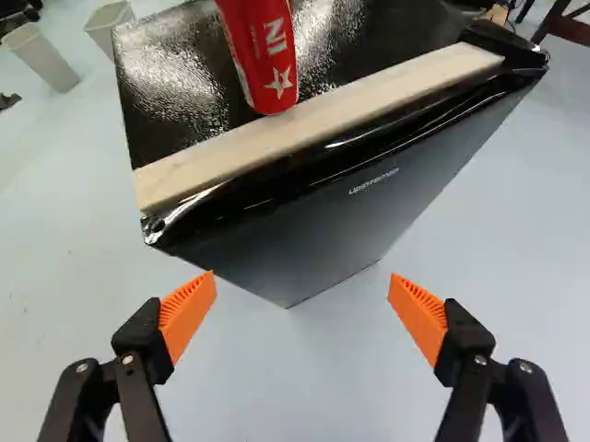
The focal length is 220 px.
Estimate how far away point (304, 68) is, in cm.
27.0
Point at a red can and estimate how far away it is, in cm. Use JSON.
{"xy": [262, 60], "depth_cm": 19.3}
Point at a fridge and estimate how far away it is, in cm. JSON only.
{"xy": [313, 215], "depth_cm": 28.1}
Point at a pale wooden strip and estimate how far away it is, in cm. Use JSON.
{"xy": [313, 125], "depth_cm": 22.6}
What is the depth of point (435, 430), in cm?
71.8
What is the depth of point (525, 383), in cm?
9.2
